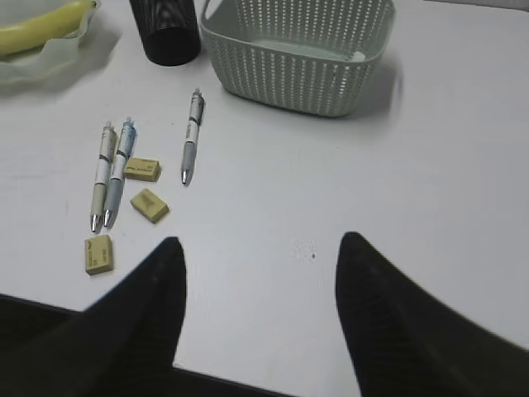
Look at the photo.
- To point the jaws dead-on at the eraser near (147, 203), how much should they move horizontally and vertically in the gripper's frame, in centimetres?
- 10.6 cm left, 10.6 cm down
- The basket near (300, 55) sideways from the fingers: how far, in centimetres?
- 4.3 cm right
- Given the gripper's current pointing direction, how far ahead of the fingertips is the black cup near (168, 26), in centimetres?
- 42.5 cm
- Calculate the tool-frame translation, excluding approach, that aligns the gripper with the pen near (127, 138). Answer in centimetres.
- 14.1 cm left, 6.7 cm down
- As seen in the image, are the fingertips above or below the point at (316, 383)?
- Above
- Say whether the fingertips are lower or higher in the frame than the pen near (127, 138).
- Lower
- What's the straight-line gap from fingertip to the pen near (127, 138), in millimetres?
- 365 mm
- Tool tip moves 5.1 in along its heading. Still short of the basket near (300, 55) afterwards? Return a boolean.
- True
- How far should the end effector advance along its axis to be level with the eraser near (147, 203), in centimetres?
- 25.2 cm
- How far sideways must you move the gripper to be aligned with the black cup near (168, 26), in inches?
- 4.1 in left
